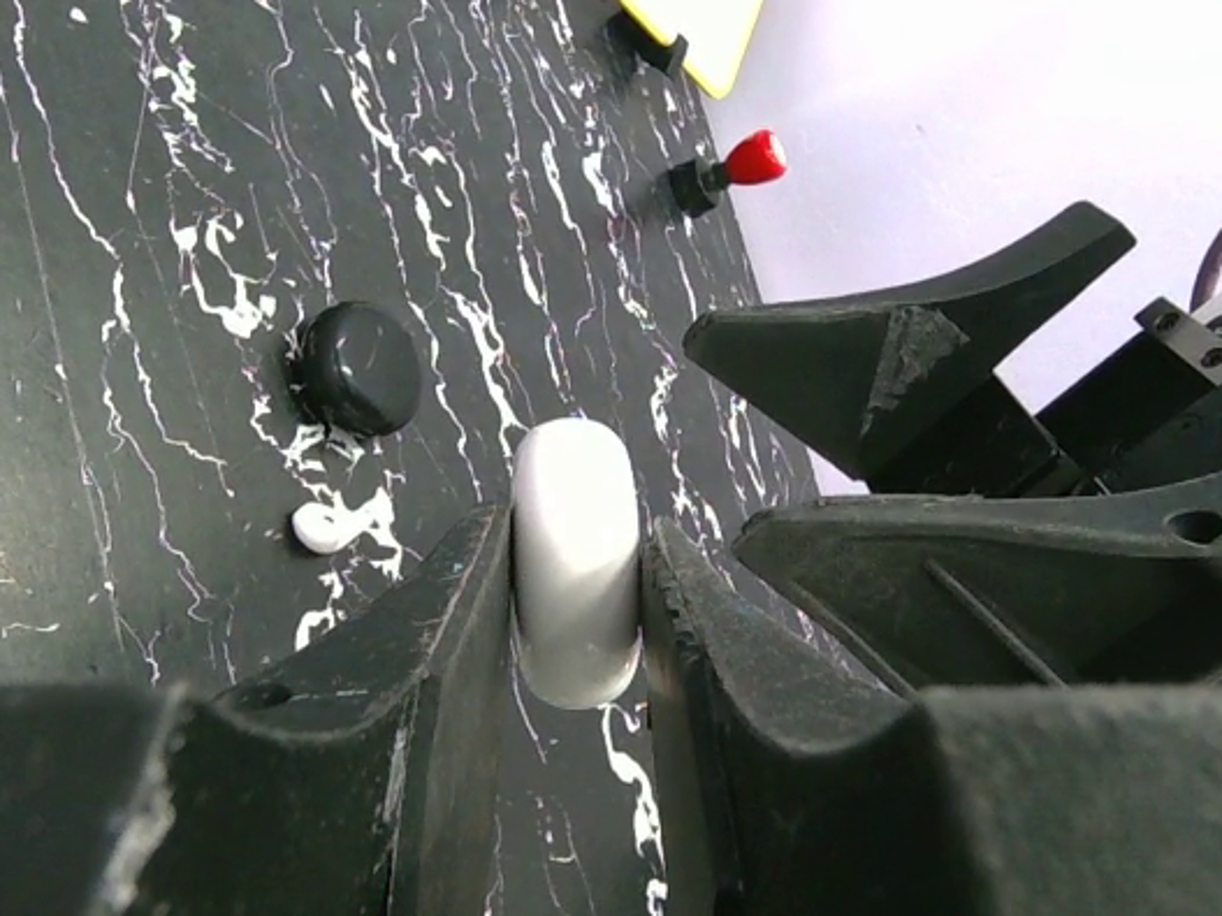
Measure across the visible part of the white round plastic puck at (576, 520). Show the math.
Real size ≈ 4.6 cm
Edges: (576, 418), (576, 708)
Size in the image = 708 − 418 = 290 px
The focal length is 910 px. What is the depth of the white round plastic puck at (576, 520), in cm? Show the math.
Depth = focal length × real size ÷ size in the image = 910 × 4.6 ÷ 290 = 14.4 cm
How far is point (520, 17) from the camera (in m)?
0.531
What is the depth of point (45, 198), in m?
0.253
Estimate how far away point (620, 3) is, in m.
0.609
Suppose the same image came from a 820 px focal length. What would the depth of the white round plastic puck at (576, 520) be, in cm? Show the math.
Depth = focal length × real size ÷ size in the image = 820 × 4.6 ÷ 290 = 13.0 cm
